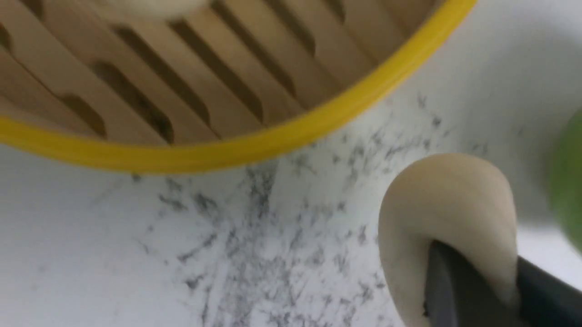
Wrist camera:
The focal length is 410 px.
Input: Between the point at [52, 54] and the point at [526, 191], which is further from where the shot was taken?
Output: the point at [526, 191]
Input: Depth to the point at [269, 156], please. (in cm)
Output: 11.7 cm
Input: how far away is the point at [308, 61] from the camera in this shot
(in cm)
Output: 14.5 cm
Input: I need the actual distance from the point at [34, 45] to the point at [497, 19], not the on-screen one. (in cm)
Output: 17.8 cm
